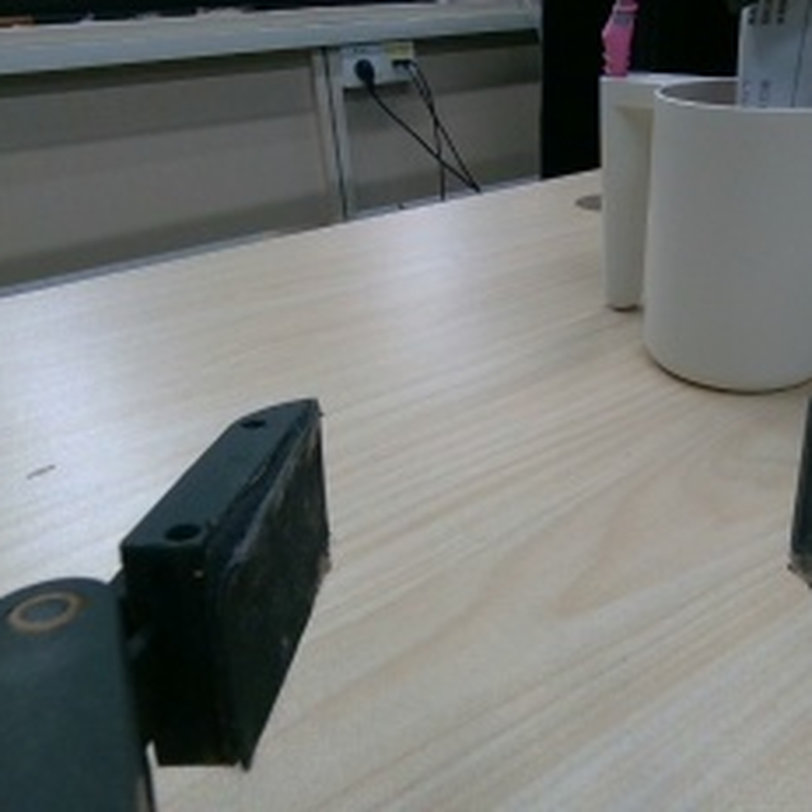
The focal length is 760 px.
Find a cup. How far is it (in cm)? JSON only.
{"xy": [761, 173], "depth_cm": 23.2}
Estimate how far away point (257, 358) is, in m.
0.315
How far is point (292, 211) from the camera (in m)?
1.719
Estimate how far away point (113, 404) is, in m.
0.284
